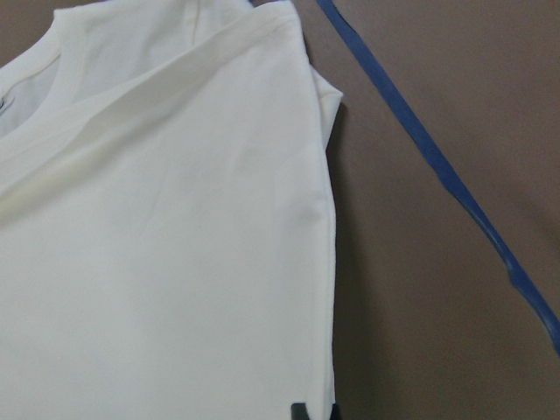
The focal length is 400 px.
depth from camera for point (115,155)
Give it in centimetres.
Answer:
29.9 cm
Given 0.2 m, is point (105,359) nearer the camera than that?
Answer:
no
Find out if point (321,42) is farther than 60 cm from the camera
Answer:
no
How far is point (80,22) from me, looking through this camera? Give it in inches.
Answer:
12.9 in
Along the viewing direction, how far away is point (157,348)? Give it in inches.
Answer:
10.6 in
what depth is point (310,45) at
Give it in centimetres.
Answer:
27.1 cm
